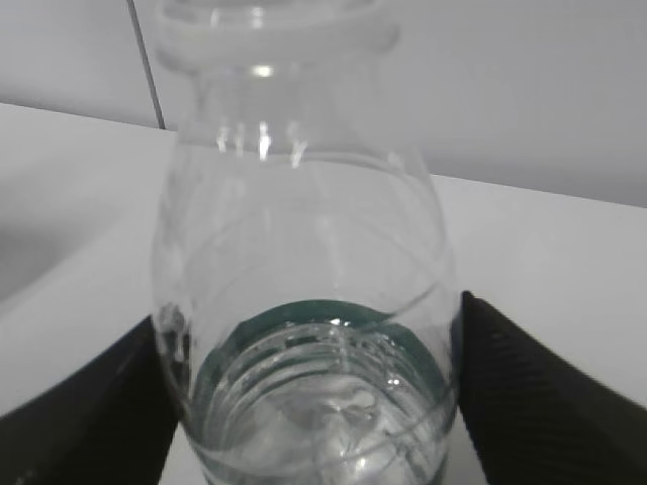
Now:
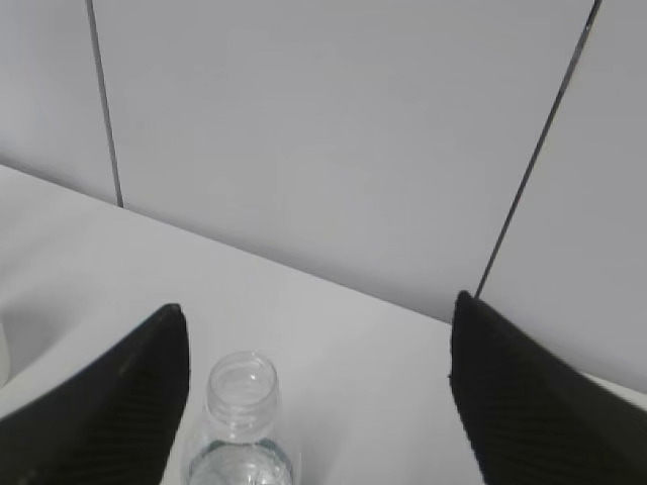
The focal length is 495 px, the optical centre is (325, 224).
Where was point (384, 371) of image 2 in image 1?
[551, 264]
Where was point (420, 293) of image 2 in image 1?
[583, 168]
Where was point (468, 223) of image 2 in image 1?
out of view
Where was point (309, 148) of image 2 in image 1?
out of view
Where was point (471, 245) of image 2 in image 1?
out of view
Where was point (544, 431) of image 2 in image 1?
on the gripper
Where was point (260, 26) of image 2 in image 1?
out of view
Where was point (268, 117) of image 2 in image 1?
out of view
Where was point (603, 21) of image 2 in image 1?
out of view
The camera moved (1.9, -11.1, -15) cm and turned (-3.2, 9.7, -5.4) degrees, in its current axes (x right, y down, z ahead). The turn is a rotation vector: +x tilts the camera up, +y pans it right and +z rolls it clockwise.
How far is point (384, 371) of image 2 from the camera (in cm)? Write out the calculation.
Match in image 1: (551, 264)
Lens distortion: small
Corrected for the turn = (551, 264) rotated by (3.2, -9.7, 5.4) degrees = (452, 251)
Disparity in y = 251 − 371 = -120 px
Pixels from centre = 251 − 224 = 27 px
Depth = (focal length × move down − pixels from centre × move ahead) ÷ disparity = (495 × (-11.1) − 27 × (-15)) ÷ (-120) = (-5494.5 − (-405)) ÷ (-120) = -5089.5 ÷ (-120) = 42.4 cm
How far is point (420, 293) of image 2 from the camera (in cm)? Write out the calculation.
Match in image 1: (583, 168)
Lens distortion: small
Corrected for the turn = (583, 168) rotated by (3.2, -9.7, 5.4) degrees = (491, 164)
Disparity in y = 164 − 293 = -129 px
Pixels from centre = 164 − 224 = -60 px
Depth = (focal length × move down − pixels from centre × move ahead) ÷ disparity = (495 × (-11.1) − (-60) × (-15)) ÷ (-129) = (-5494.5 − 900) ÷ (-129) = -6394.5 ÷ (-129) = 49.6 cm
